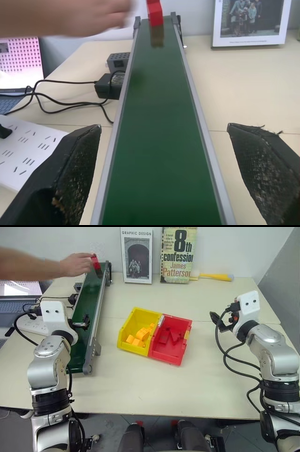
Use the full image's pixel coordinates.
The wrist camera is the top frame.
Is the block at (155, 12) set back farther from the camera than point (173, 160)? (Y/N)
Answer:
Y
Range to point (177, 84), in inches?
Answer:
9.7
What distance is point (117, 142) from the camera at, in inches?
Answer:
7.3
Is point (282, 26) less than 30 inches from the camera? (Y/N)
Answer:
Y
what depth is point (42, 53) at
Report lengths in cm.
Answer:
77.0
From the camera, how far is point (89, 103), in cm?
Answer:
37.0
